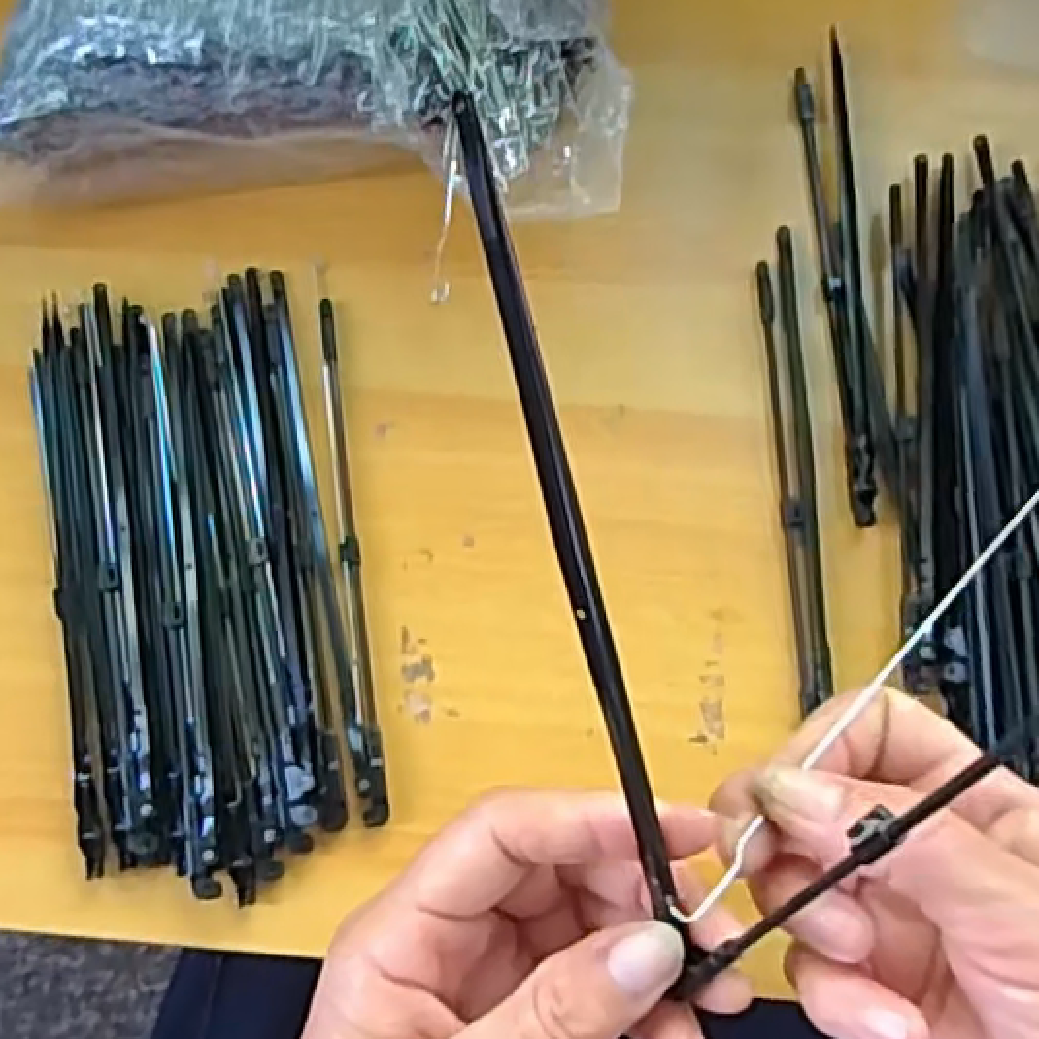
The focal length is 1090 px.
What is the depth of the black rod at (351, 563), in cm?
34.9
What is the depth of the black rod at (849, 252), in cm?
37.1
